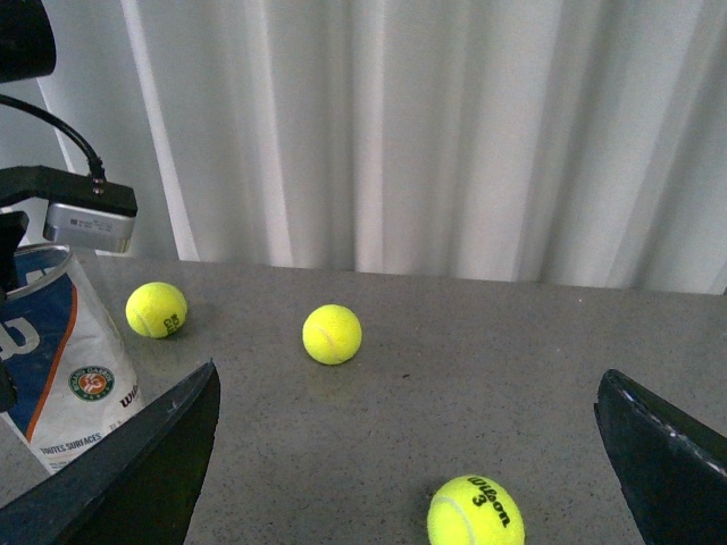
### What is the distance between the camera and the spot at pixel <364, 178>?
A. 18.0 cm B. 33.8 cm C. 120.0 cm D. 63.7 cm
D

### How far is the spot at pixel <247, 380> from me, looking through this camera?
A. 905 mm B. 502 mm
B

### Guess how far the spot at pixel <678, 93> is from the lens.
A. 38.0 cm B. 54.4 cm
B

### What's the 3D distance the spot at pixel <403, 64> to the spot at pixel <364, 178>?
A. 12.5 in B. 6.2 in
B

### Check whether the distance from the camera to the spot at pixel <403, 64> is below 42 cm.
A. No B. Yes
A

